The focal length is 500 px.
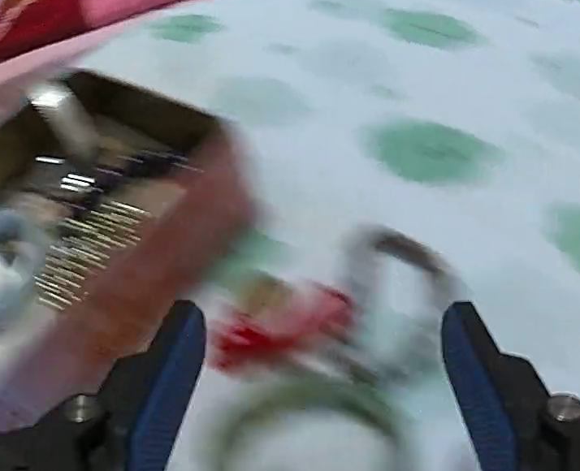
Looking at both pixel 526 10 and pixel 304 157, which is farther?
pixel 526 10

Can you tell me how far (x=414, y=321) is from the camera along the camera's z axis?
7.44 inches

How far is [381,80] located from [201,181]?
0.141 m

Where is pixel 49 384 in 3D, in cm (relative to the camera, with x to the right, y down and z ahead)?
(-9.3, 6.0, 17.2)

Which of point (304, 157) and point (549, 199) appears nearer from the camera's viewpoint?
point (549, 199)

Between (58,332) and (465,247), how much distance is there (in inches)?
6.58

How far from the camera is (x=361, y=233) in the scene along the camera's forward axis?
0.726 feet

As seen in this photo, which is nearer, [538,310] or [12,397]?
[12,397]

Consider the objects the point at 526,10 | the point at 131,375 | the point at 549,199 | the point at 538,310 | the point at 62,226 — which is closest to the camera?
the point at 131,375

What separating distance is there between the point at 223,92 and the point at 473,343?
0.833 ft

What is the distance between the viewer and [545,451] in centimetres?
6.8

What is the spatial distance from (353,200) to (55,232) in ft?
0.520

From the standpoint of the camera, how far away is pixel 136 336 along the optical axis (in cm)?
20.6

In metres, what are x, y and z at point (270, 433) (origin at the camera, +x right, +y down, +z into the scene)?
(-0.008, 0.072, 0.172)

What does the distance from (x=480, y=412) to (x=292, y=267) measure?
13.7 cm

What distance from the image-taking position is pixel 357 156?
251mm

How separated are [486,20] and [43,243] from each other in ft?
1.025

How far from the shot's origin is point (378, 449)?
16.0cm

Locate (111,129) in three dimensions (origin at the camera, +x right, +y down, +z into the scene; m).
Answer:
(-0.113, -0.065, 0.295)

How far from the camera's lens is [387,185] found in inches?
9.24

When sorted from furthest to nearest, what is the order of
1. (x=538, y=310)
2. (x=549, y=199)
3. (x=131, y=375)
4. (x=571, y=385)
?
(x=549, y=199)
(x=538, y=310)
(x=571, y=385)
(x=131, y=375)

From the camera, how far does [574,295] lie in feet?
0.582

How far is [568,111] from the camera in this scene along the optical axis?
0.238 metres
